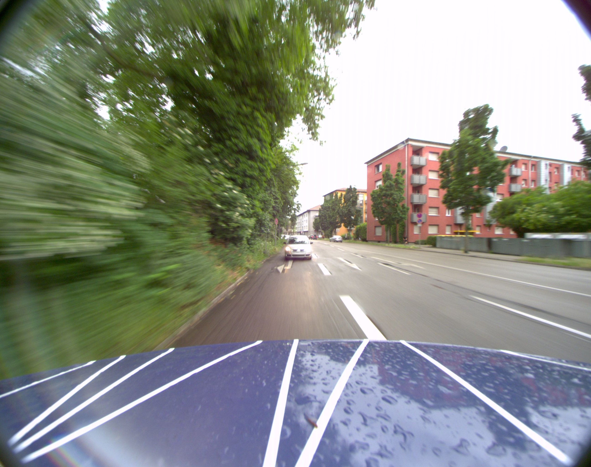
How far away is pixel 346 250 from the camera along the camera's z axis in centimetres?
2247

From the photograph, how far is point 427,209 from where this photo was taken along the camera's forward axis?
30643mm

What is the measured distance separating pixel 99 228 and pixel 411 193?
34.0m

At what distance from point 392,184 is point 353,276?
22014 millimetres

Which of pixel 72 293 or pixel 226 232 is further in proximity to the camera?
pixel 226 232

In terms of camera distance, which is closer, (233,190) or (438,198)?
(233,190)

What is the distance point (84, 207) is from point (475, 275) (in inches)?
451

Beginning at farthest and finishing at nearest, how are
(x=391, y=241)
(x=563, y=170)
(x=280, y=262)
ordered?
1. (x=563, y=170)
2. (x=391, y=241)
3. (x=280, y=262)

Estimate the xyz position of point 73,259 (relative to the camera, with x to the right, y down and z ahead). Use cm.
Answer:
(-206, 22, 192)

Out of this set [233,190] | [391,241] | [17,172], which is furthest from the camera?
[391,241]

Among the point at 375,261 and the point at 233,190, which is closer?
the point at 233,190

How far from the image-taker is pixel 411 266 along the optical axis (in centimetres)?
1087

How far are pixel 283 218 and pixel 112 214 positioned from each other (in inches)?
1389

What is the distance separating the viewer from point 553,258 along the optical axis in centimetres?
1287

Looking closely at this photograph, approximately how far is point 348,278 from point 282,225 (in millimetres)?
30709

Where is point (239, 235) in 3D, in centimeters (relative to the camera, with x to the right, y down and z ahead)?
(-225, -3, 819)

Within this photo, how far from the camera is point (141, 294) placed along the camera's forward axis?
119 inches

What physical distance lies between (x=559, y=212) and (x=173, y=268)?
29.5 meters

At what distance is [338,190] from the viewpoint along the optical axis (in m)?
63.9

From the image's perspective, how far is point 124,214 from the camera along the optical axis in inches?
93.7

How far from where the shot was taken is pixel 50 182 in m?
1.94

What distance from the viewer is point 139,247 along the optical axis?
2949mm

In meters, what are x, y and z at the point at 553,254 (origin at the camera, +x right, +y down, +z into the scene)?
(15.94, 1.17, 12.89)
